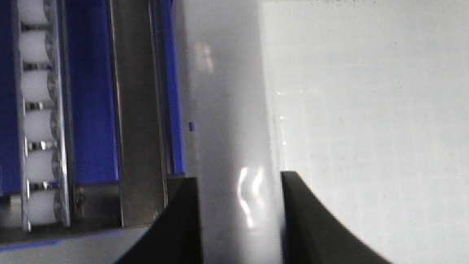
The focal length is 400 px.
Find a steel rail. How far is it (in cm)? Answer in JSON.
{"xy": [133, 88], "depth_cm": 33.4}
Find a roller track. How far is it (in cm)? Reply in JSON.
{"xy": [37, 88], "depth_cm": 35.4}
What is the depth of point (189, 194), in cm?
10.6
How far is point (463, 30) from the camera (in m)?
0.329
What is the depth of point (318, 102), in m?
0.315
